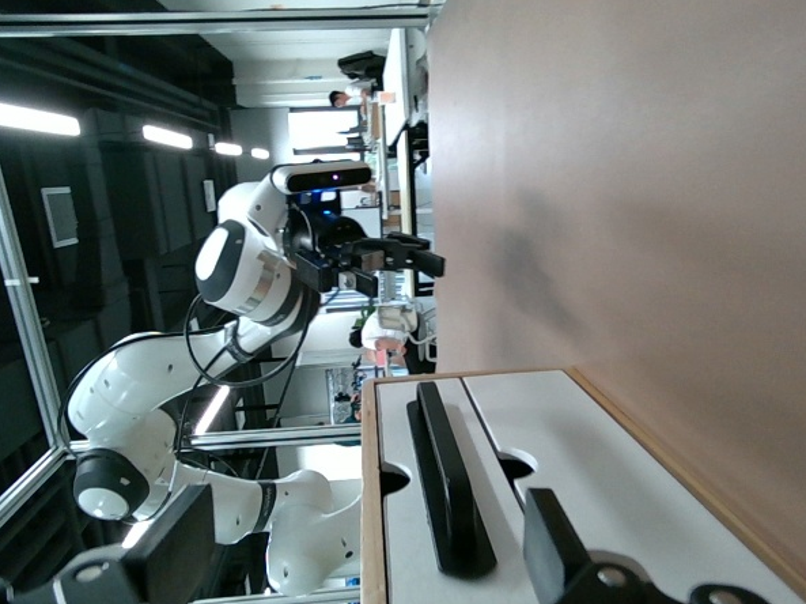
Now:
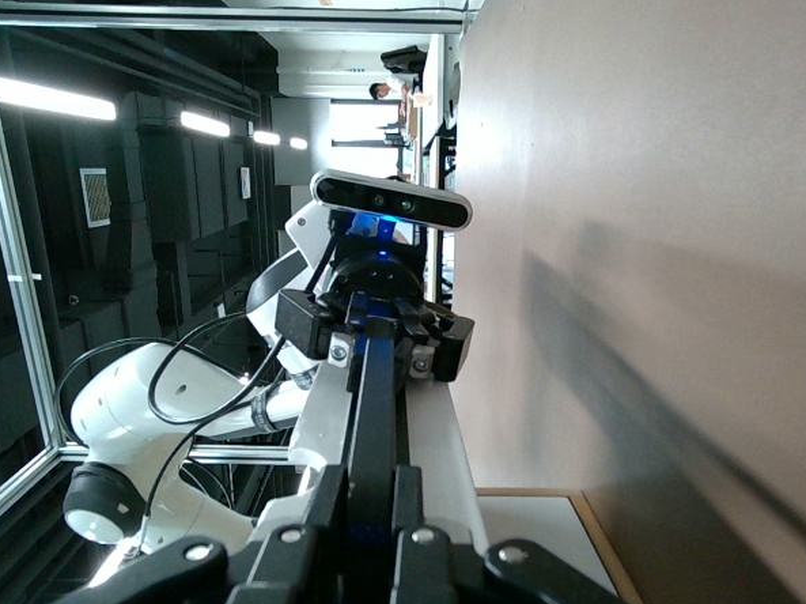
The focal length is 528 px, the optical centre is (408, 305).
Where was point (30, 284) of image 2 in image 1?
[27, 288]
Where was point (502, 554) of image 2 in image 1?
on the gripper
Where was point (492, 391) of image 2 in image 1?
[484, 334]
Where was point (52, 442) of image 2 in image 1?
[57, 442]
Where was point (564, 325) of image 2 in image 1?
[547, 243]
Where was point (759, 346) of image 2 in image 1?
[685, 187]
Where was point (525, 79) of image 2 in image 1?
[496, 54]
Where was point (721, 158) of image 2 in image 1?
[652, 72]
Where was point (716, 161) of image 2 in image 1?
[649, 75]
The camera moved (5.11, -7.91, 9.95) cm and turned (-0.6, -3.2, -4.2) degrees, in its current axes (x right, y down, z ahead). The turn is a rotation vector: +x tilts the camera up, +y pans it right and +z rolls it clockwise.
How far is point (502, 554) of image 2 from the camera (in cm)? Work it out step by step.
Same point in image 1: it moves with the camera, so can't triangulate
Depth ≈ 11.0 cm
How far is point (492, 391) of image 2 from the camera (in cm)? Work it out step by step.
Same point in image 1: (484, 334)
Lens distortion: small
Without the rotation = (484, 334) rotated by (0.6, 3.2, 4.2) degrees = (512, 335)
Disparity in y = 335 − 391 = -56 px
Pixels from centre = 335 − 305 = 30 px
Depth = (focal length × move down − pixels from centre × move ahead) ÷ disparity = (528 × (-7.91) − 30 × 9.95) ÷ (-56) = (-4176.48 − 298.5) ÷ (-56) = -4474.98 ÷ (-56) = 79.9 cm
